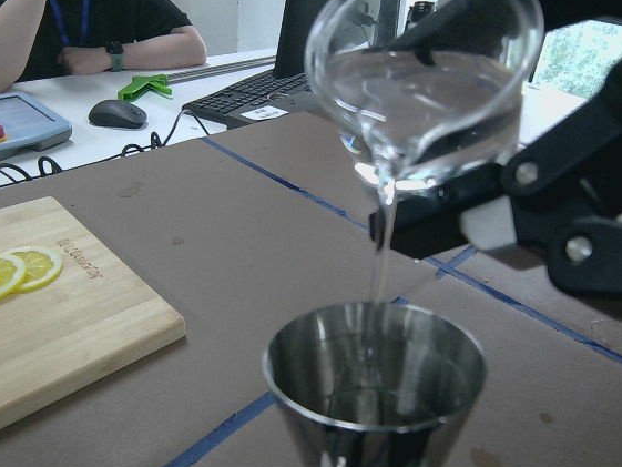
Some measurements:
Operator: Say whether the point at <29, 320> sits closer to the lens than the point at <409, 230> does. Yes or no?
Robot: No
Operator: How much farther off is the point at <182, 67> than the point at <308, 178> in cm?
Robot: 71.2 cm
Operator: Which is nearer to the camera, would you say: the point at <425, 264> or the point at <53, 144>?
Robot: The point at <425, 264>
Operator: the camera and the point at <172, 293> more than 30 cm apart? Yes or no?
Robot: Yes
